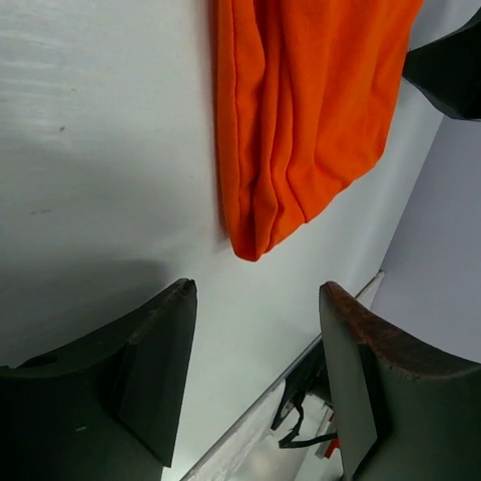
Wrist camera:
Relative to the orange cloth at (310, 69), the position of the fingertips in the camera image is lower.
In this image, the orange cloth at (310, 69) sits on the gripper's right.
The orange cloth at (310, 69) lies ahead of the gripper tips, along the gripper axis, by 4cm.
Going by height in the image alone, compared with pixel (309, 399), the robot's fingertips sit higher.
